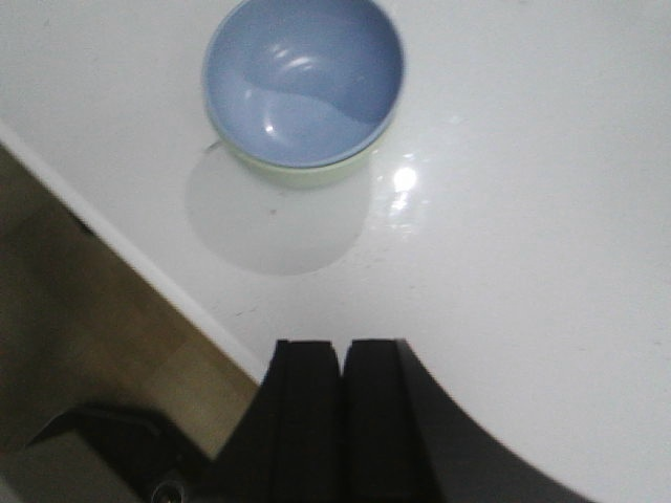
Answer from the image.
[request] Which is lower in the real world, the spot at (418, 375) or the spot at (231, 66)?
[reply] The spot at (231, 66) is lower.
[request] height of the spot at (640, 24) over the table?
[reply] Its height is 0.0 inches.
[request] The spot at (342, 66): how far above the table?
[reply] Its height is 1.6 inches.
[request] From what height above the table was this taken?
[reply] It's 13.5 inches up.
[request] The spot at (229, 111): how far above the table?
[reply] It's 1.7 inches up.
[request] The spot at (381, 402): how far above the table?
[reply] Its height is 9.8 inches.
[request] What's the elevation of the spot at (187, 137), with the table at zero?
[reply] Its height is 0.0 inches.
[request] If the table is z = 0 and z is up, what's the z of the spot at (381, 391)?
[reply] Its height is 9.7 inches.
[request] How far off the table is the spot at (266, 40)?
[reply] It's 2.1 inches up.
